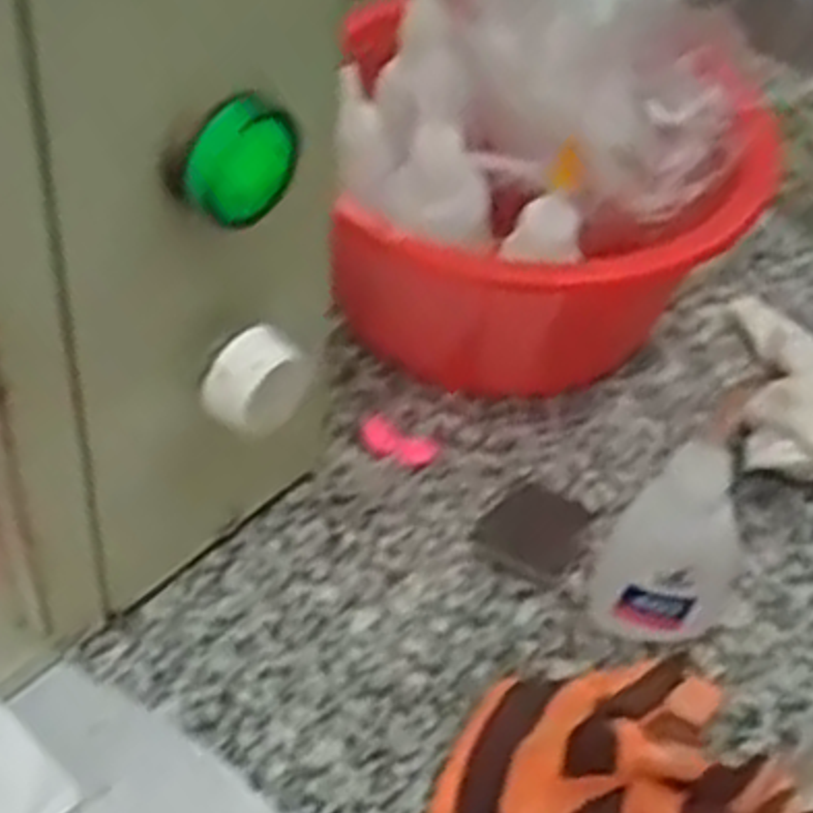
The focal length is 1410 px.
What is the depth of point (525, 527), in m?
0.415
